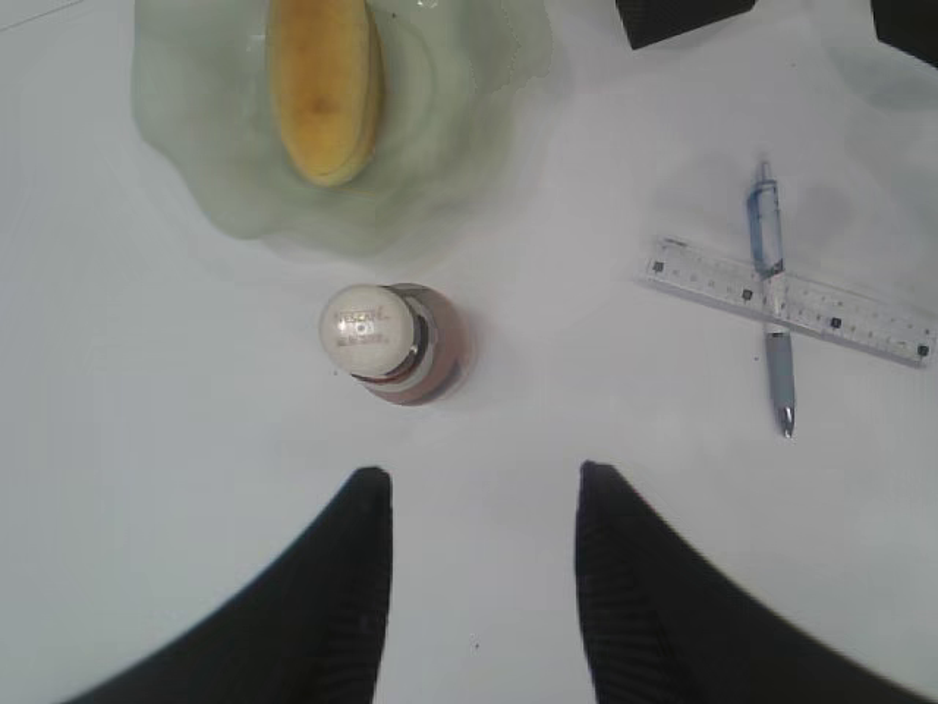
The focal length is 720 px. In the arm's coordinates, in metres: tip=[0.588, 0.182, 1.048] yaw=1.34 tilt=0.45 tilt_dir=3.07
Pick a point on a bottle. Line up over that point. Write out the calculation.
Bottle: pixel (399, 336)
Where the gripper would land: (514, 424)
Offset right in the image ≈ -0.038 m
Offset up in the image ≈ 0.038 m
Image right, in the arm's axes = (cos(yaw), sin(yaw)) = (cos(1.34), sin(1.34)) = (0.229, 0.973)
Image up, in the arm's axes = (-sin(yaw), cos(yaw)) = (-0.973, 0.229)
Move = offset right × image right + offset up × image up = -0.038 × (0.229, 0.973) + 0.038 × (-0.973, 0.229) = (-0.046, -0.028) m
Target = tip + move = (0.588, 0.182) + (-0.046, -0.028) = (0.542, 0.154) m
Length of the move = √((-0.046)² + (-0.028)²) = 0.054 m
Already lined up (within 0.02 m)? 0.054 ≥ 0.02, so no
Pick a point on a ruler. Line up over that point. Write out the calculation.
Ruler: pixel (887, 330)
Where the gripper would land: (514, 424)
Offset right in the image ≈ 0.200 m
Offset up in the image ≈ 0.053 m
Image right, in the arm's axes = (cos(yaw), sin(yaw)) = (cos(1.34), sin(1.34)) = (0.229, 0.973)
Image up, in the arm's axes = (-sin(yaw), cos(yaw)) = (-0.973, 0.229)
Move = offset right × image right + offset up × image up = 0.200 × (0.229, 0.973) + 0.053 × (-0.973, 0.229) = (-0.006, 0.207) m
Target = tip + move = (0.588, 0.182) + (-0.006, 0.207) = (0.582, 0.389) m
Length of the move = √((-0.006)² + 0.207²) = 0.207 m
Already lined up (within 0.02 m)? 0.207 ≥ 0.02, so no
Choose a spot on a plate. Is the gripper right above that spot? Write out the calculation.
Plate: pixel (458, 55)
Where the gripper would land: (514, 424)
Offset right in the image ≈ -0.034 m
Offset up in the image ≈ 0.213 m
Image right, in the arm's axes = (cos(yaw), sin(yaw)) = (cos(1.34), sin(1.34)) = (0.229, 0.973)
Image up, in the arm's axes = (-sin(yaw), cos(yaw)) = (-0.973, 0.229)
Move = offset right × image right + offset up × image up = -0.034 × (0.229, 0.973) + 0.213 × (-0.973, 0.229) = (-0.215, 0.016) m
Target = tip + move = (0.588, 0.182) + (-0.215, 0.016) = (0.373, 0.198) m
Length of the move = √((-0.215)² + 0.016²) = 0.216 m
Lined up (within 0.02 m)? 0.216 ≥ 0.02, so no
